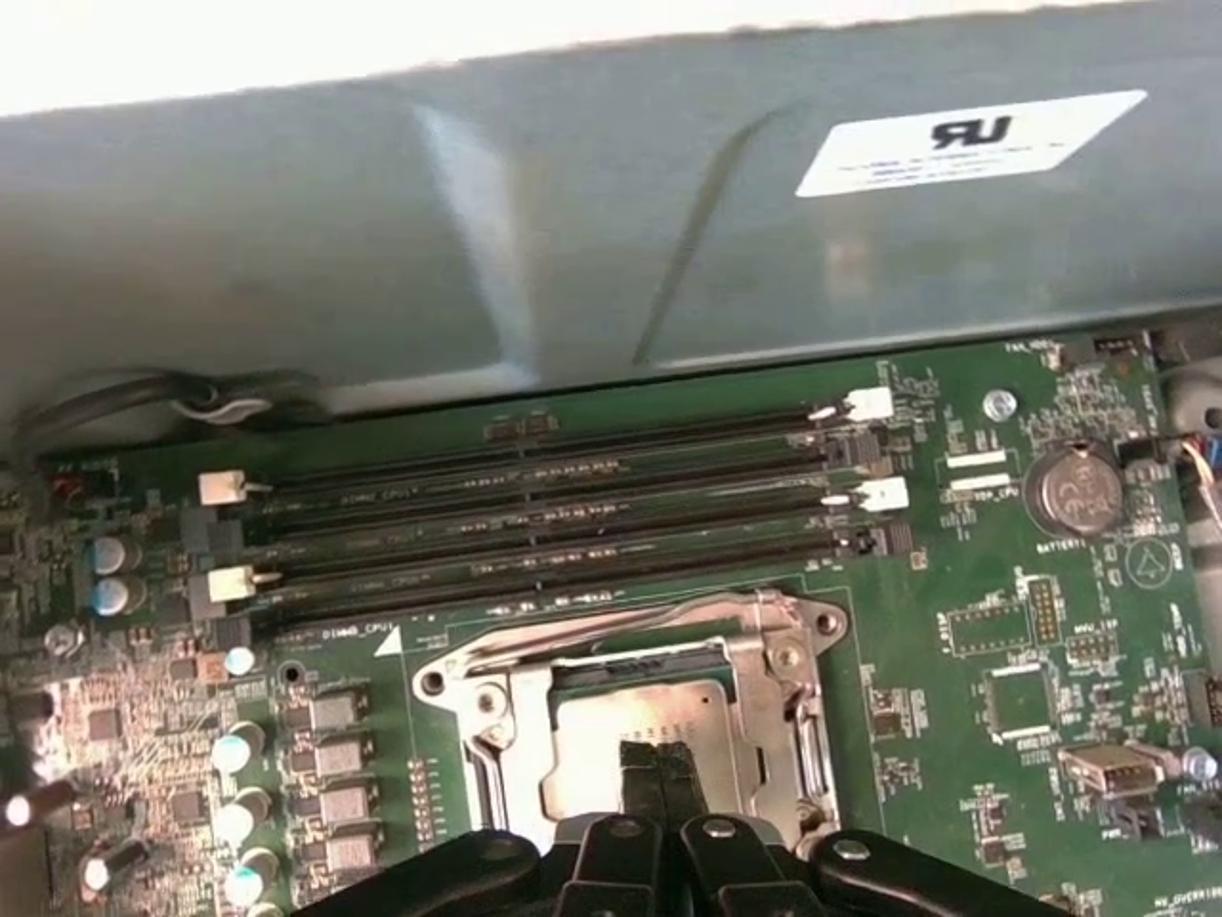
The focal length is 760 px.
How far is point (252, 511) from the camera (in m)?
0.166
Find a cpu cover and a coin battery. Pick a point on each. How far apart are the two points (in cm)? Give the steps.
Cpu cover: at (785, 698), depth ≈ 17.5 cm
Coin battery: at (1072, 488), depth ≈ 18.2 cm
Difference across the image ≈ 8.6 cm
Depth difference = 18.2 - 17.5 = 0.7 cm
Distance = sqrt(difference across the image^2 + depth difference^2) = sqrt(8.6^2 + 0.7^2) = 8.6 cm
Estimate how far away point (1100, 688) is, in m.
0.185
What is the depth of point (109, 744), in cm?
17.0
